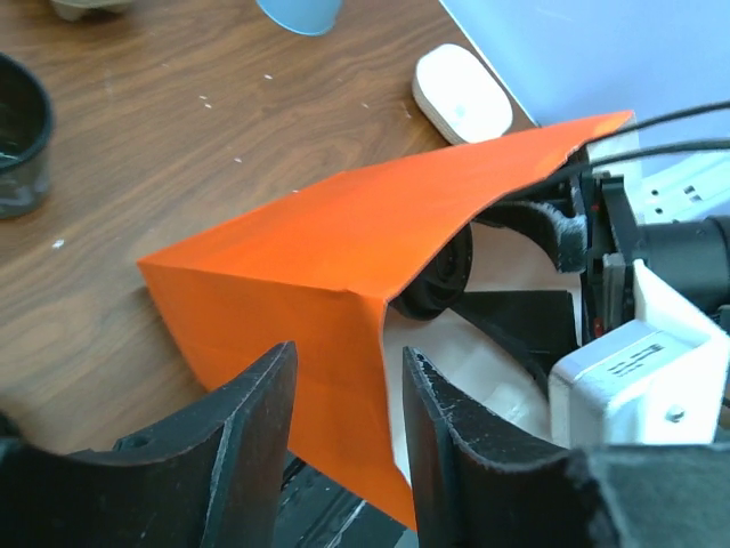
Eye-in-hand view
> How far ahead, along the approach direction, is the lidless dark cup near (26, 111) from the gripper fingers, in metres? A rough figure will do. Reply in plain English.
The fingertips would come level with the lidless dark cup near (26, 111) after a forward move of 0.20 m.
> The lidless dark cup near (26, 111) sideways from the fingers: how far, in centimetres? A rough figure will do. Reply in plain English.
The left-right offset of the lidless dark cup near (26, 111) with respect to the end effector is 22 cm to the left.
